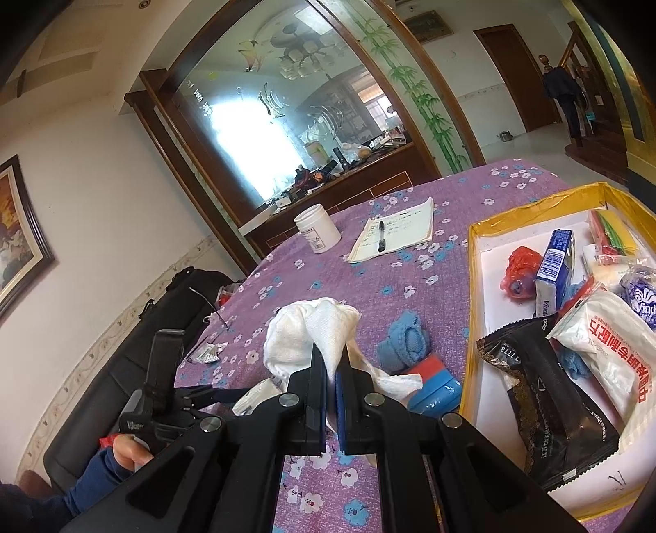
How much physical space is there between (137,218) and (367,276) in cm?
176.7

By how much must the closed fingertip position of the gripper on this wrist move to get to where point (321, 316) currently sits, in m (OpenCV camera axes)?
(-0.002, -0.020, -0.006)

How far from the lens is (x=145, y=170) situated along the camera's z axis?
144.5 centimetres

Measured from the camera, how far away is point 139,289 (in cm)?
135.5

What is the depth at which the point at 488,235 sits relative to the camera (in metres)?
0.270

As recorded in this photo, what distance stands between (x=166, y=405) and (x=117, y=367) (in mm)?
1251

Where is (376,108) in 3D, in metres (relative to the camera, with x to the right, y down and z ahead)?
(0.275, -0.902, 1.048)

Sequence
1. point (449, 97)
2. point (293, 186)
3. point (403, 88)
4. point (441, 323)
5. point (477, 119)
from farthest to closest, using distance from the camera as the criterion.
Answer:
point (477, 119), point (293, 186), point (403, 88), point (449, 97), point (441, 323)

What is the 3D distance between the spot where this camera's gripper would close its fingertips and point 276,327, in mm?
30

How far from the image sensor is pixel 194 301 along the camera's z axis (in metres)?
1.444

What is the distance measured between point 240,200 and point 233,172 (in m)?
0.230

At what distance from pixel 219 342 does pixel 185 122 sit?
5.579 feet

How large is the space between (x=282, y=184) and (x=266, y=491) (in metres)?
1.685

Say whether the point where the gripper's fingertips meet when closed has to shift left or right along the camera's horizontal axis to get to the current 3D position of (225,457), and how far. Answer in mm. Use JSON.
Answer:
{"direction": "left", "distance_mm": 31}

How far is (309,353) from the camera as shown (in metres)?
0.128

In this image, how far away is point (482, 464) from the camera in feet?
0.153

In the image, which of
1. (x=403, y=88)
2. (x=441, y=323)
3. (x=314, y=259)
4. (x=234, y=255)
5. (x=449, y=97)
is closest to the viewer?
(x=441, y=323)

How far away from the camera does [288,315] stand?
0.133 m

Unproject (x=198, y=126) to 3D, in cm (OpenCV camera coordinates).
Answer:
(-89.8, -112.4, 138.5)

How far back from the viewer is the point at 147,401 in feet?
0.559

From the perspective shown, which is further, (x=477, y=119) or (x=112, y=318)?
(x=477, y=119)

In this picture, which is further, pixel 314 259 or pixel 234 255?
pixel 234 255

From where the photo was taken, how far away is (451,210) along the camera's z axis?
0.436 meters

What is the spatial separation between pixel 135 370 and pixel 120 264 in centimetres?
73.0

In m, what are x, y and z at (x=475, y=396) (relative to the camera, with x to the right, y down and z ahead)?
(0.110, 0.082, 0.145)

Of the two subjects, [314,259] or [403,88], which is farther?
[403,88]

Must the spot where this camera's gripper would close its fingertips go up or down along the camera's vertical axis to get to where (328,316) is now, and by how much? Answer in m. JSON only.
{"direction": "up", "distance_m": 0.020}
